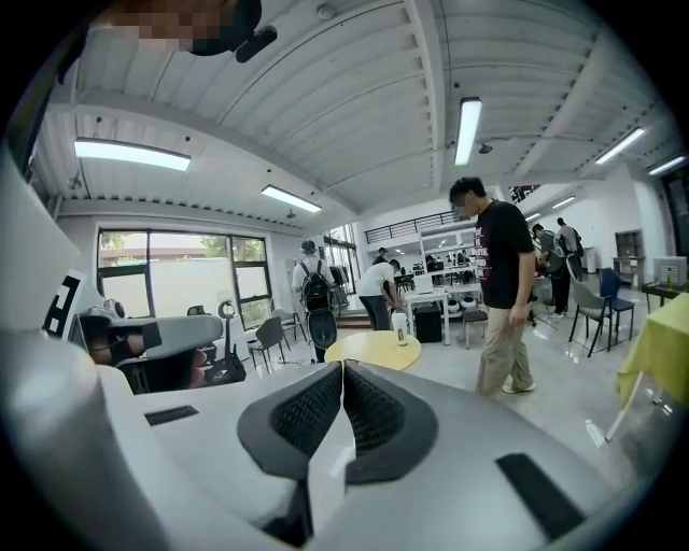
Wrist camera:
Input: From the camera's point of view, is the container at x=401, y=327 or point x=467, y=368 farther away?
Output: point x=467, y=368
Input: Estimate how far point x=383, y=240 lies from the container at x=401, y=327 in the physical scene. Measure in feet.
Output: roughly 19.2 ft
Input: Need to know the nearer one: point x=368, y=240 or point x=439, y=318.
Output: point x=439, y=318
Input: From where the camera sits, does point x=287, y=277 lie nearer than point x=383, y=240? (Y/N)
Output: Y
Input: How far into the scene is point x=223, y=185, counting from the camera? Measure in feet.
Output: roughly 6.1 ft
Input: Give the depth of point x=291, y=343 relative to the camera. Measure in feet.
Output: roughly 10.3 ft
